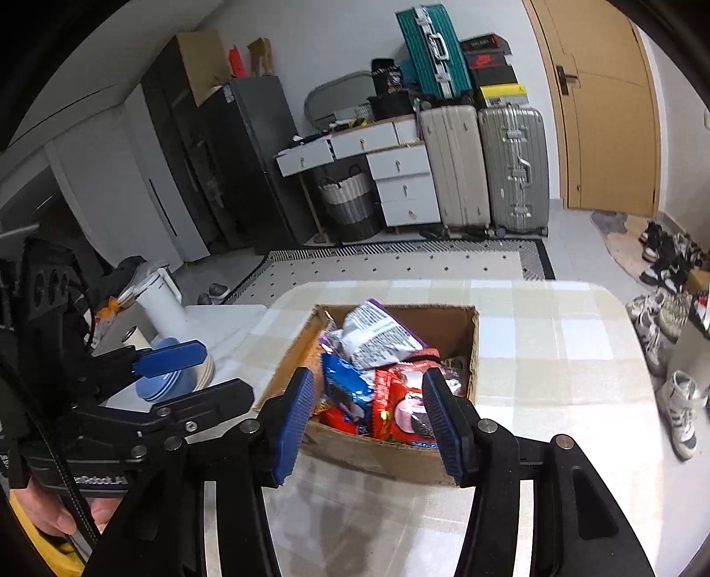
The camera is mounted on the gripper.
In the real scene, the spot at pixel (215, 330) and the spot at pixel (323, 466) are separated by 66 cm, point to point.
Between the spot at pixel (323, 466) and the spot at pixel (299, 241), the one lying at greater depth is the spot at pixel (299, 241).
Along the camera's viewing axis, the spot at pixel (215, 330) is 77 cm out.
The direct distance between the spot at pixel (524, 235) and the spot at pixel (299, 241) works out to 168 cm.
